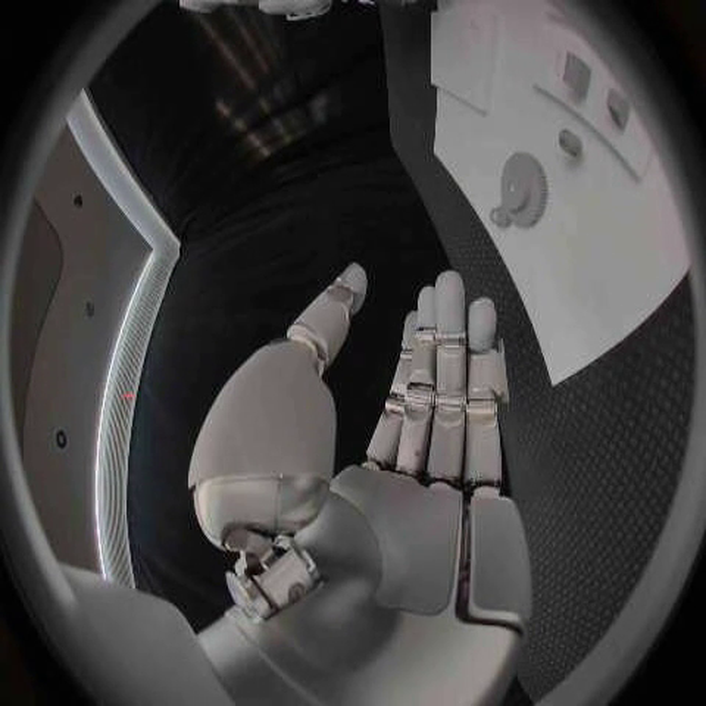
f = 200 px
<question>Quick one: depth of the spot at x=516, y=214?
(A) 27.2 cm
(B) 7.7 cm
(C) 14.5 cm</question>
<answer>C</answer>
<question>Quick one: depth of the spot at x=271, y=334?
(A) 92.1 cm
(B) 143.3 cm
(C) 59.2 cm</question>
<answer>A</answer>
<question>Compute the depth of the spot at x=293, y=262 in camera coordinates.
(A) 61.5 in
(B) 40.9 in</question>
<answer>B</answer>
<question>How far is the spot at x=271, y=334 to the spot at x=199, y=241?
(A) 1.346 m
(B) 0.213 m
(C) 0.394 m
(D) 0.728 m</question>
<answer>A</answer>
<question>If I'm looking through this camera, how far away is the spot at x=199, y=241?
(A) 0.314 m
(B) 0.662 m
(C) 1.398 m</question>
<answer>C</answer>
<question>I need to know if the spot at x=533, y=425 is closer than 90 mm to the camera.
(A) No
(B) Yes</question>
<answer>A</answer>
